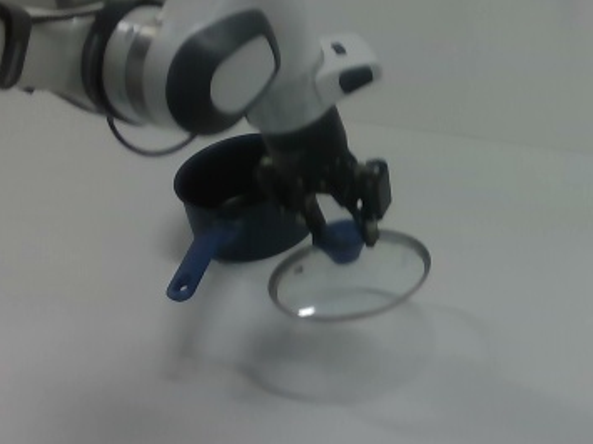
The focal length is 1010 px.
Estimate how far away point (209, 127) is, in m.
0.804
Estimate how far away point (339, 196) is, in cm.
97.6
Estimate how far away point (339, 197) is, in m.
0.978
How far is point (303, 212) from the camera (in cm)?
102.5
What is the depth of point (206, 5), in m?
0.787
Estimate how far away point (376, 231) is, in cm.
101.7
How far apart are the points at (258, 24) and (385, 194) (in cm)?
24.7
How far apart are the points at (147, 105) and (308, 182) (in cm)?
23.1
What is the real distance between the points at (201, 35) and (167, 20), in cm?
3.3
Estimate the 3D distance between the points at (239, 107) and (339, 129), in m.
0.158
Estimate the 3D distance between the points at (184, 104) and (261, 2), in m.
0.109
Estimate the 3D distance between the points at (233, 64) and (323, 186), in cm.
21.3
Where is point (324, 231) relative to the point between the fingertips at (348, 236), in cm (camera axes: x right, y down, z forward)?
-2.5, -0.5, 1.0
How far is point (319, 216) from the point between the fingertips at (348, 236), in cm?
3.6
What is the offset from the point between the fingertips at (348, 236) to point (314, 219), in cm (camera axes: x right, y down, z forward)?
-3.3, -1.8, -1.0
